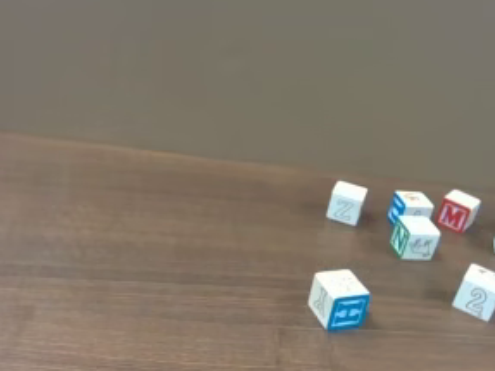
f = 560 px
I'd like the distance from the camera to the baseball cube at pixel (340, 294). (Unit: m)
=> That's 0.388 meters.
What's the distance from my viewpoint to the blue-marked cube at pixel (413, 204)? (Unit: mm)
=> Looks like 538 millimeters.
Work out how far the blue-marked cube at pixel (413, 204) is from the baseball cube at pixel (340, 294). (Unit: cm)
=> It comes to 18.9 centimeters.
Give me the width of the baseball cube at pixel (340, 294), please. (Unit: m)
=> Best guess: 0.043 meters.
